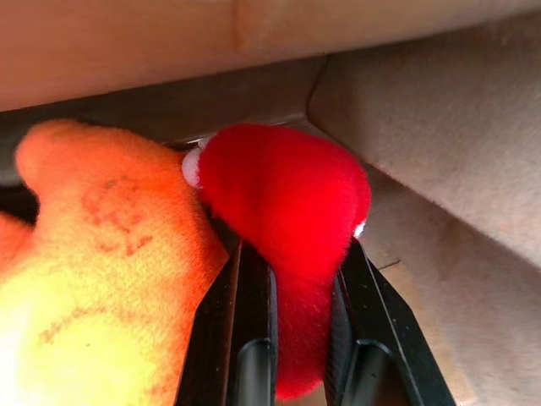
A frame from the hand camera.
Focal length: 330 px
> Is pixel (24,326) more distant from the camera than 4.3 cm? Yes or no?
Yes.
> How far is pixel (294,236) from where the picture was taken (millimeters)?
68 mm.
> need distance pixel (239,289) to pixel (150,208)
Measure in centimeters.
5.4 cm.
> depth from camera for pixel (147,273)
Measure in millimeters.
99 mm.
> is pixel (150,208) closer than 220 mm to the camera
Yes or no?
Yes.
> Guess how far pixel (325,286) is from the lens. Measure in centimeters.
6.8 cm.
